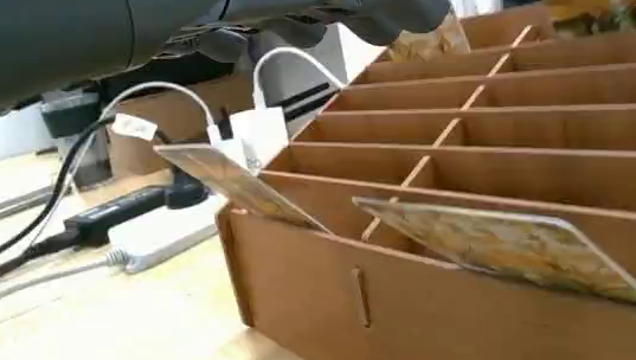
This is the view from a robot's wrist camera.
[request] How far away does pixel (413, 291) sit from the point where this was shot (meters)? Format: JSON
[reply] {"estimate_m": 0.161}
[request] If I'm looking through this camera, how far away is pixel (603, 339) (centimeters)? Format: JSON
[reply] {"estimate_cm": 11.9}
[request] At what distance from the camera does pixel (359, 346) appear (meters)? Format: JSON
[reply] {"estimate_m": 0.196}
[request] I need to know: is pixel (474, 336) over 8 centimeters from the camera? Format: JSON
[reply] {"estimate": true}
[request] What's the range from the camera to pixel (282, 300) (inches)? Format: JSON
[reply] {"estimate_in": 9.1}
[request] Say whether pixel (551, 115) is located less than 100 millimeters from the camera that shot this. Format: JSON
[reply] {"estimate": false}
